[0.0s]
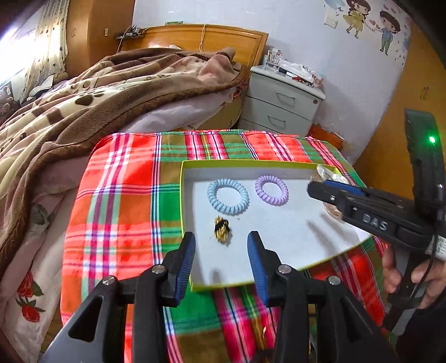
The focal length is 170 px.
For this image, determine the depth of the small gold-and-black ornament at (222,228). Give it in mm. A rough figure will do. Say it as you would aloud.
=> one hundred seventy-five millimetres
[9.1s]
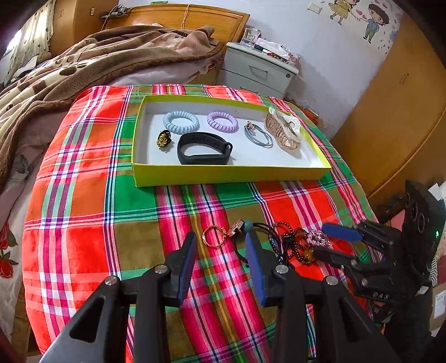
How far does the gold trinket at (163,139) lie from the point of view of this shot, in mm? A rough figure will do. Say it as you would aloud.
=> one hundred eighty-nine millimetres
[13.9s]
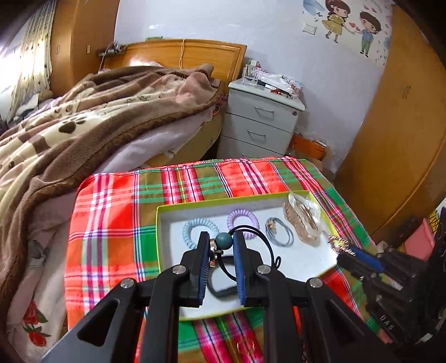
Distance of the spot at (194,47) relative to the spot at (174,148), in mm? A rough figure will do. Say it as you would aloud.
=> nine hundred seventy-one millimetres
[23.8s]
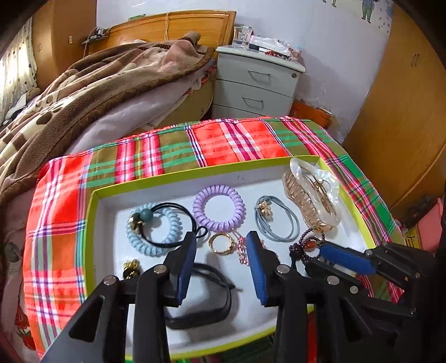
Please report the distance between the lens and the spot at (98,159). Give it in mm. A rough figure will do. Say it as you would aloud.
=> one hundred ninety-three millimetres
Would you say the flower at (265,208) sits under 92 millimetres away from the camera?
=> no
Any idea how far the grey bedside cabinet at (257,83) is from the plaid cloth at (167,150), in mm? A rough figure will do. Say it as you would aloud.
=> six hundred sixty-two millimetres
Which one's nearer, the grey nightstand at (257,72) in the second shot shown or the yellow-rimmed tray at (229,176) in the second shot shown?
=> the yellow-rimmed tray
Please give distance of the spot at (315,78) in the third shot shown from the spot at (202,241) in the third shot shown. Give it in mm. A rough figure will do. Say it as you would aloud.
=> one thousand three hundred seventy-nine millimetres
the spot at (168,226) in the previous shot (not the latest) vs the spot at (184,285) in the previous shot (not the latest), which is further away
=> the spot at (168,226) in the previous shot (not the latest)
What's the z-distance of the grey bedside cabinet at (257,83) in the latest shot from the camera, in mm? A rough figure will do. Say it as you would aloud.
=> six hundred fifty-four millimetres
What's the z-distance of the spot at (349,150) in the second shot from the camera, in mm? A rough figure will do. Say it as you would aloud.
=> one thousand two millimetres
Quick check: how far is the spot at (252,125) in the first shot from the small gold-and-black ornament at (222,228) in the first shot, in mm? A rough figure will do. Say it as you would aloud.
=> eight hundred forty-six millimetres
